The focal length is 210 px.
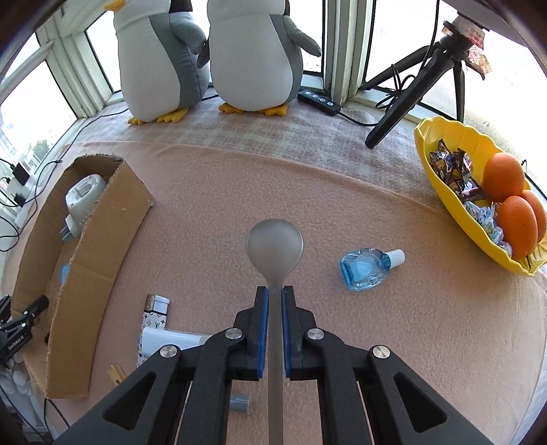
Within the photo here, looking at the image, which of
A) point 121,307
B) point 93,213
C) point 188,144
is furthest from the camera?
point 188,144

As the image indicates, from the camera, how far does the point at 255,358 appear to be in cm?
6.8

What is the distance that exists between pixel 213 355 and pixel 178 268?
12.3 cm

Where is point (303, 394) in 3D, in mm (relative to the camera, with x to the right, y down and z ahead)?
(21, 114, 122)

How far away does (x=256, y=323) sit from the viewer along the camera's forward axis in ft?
0.281

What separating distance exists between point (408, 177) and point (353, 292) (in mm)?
152

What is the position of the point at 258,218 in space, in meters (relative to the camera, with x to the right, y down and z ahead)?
(-0.014, -0.018, 0.186)

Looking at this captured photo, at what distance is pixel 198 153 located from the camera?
0.230m

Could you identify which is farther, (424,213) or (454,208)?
(424,213)

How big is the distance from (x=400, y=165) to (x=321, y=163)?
98 mm

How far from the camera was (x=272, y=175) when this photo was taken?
0.676 ft

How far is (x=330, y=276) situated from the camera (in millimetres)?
159

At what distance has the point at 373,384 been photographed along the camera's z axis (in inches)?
2.11

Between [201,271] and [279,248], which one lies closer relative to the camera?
[279,248]

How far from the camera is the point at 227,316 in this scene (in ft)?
0.497

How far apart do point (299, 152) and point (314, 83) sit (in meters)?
0.166

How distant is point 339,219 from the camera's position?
0.590 ft

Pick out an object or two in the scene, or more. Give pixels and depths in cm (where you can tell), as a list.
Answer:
- wooden clip (116,374)
- small grey cylinder (239,402): 11.0 cm
- tripod (410,95): 15.3 cm
- yellow bowl (441,185): 13.6 cm
- patterned white tube (154,325)
- box (98,260): 13.9 cm
